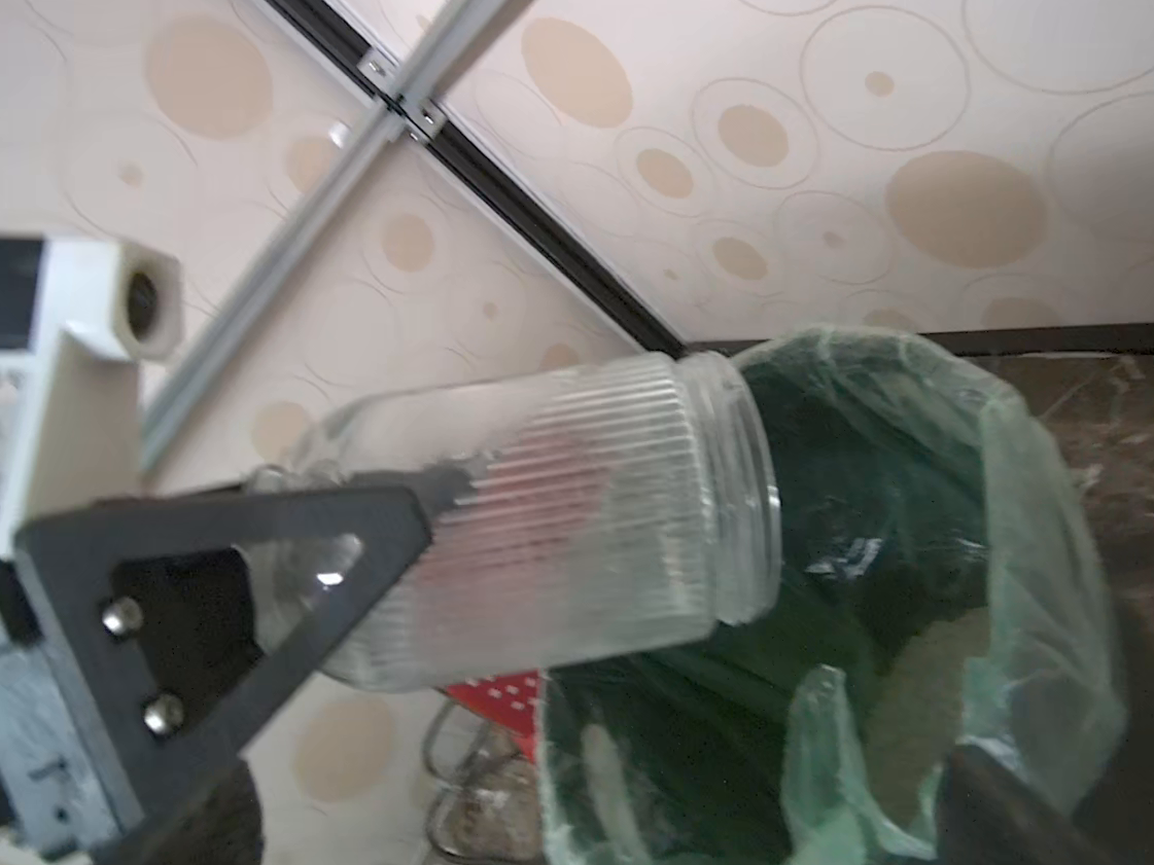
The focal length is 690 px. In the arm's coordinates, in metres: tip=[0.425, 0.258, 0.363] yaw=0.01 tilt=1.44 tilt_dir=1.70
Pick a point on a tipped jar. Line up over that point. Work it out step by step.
Tipped jar: at (597, 516)
Spot straight below the gripper: below the picture
Gap right in the picture ≈ -0.020 m
Gap up in the picture ≈ 0.074 m
Picture right, in the arm's axes = (cos(yaw), sin(yaw)) = (cos(0.01), sin(0.01)) = (1.000, 0.010)
Picture up, in the arm's axes = (-sin(yaw), cos(yaw)) = (-0.010, 1.000)
Move = gap right * picture right + gap up * picture up = -0.020 * (1.000, 0.010) + 0.074 * (-0.010, 1.000) = (-0.021, 0.074) m
New position = tip + move = (0.425, 0.258) + (-0.021, 0.074) = (0.404, 0.332) m
Length of the move = sqrt((-0.021)^2 + 0.074^2) = 0.077 m
Lined up before the move (within 0.02 m)? 0.077 >= 0.02, so no
